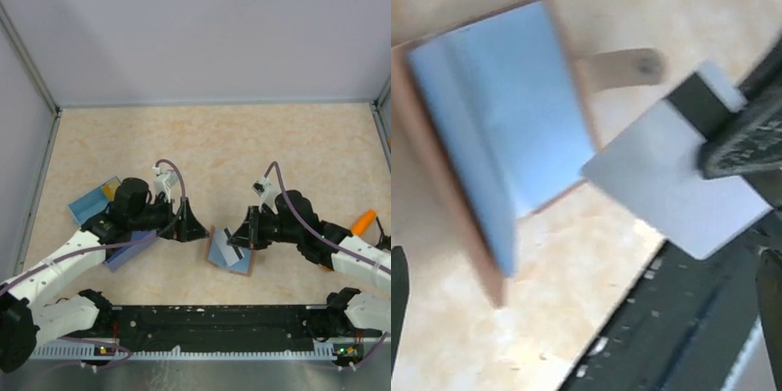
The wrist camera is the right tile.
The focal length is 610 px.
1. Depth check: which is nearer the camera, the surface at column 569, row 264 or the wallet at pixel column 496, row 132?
wallet at pixel column 496, row 132
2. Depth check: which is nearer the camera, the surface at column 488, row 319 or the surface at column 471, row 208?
surface at column 471, row 208
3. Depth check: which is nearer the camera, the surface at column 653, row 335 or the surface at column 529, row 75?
surface at column 529, row 75
